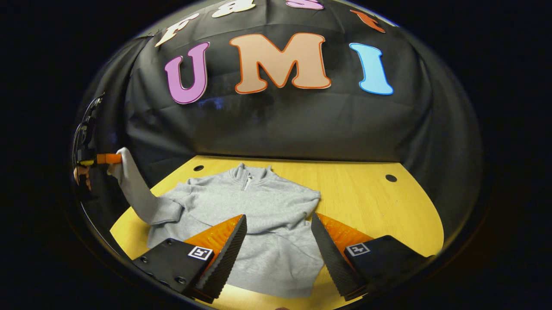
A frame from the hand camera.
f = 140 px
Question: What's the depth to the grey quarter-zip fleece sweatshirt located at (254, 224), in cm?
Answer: 27.9 cm.

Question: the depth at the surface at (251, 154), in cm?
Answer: 63.2 cm.

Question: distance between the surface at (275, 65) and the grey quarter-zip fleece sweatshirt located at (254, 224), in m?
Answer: 0.574 m.

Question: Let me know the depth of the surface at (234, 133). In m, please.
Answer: 0.581 m.

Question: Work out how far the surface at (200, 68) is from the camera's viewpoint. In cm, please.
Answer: 39.5 cm.

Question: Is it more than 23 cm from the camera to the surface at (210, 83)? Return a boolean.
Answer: True

